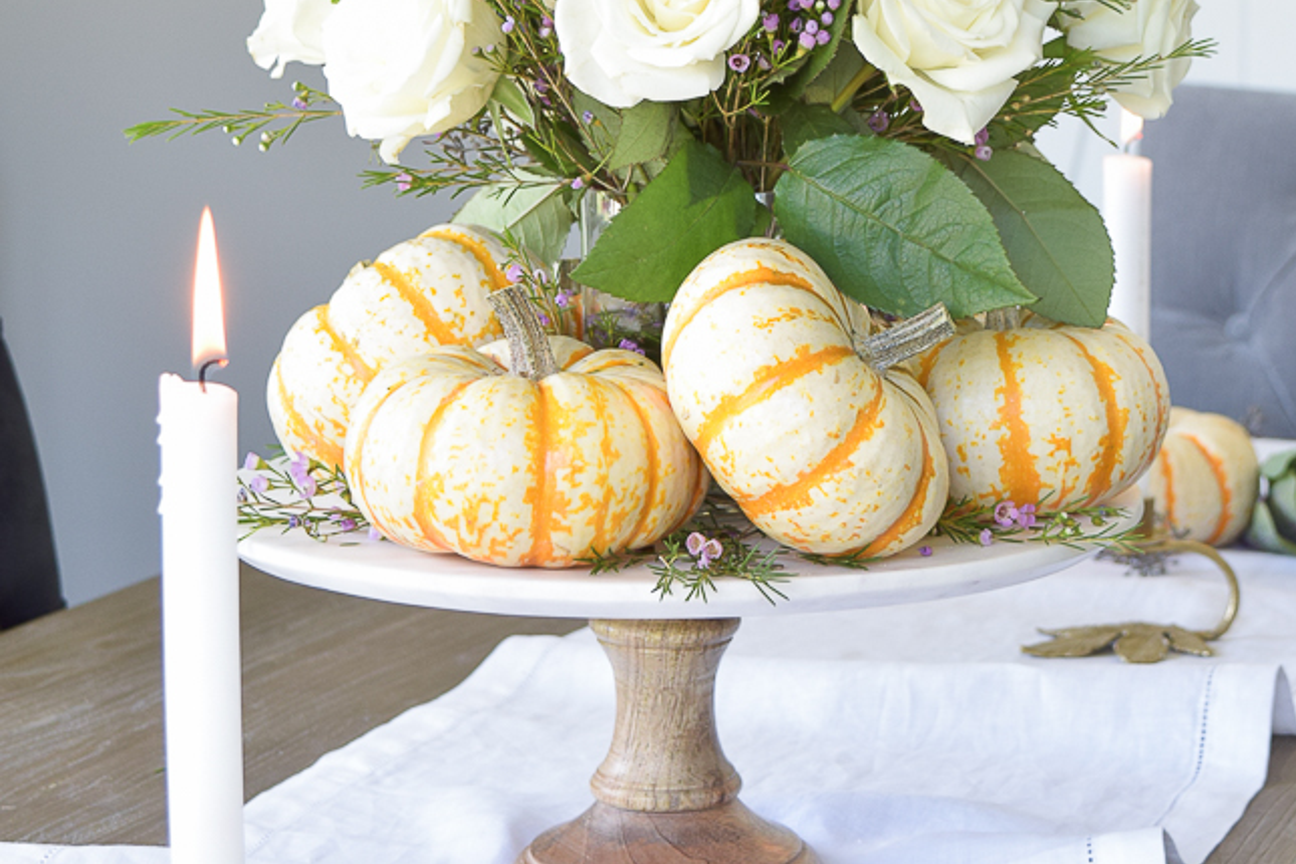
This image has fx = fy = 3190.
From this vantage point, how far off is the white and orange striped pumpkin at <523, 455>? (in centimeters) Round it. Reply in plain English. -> The camera is separated from the white and orange striped pumpkin at <523, 455> by 92 centimeters.
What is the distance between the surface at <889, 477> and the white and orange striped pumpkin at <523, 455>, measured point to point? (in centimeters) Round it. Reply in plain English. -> The vector from the surface at <889, 477> to the white and orange striped pumpkin at <523, 455> has a length of 11 centimeters.
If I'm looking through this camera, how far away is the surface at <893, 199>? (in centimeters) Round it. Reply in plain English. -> From the look of it, the surface at <893, 199> is 97 centimeters from the camera.
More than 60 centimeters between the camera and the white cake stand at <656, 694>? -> yes
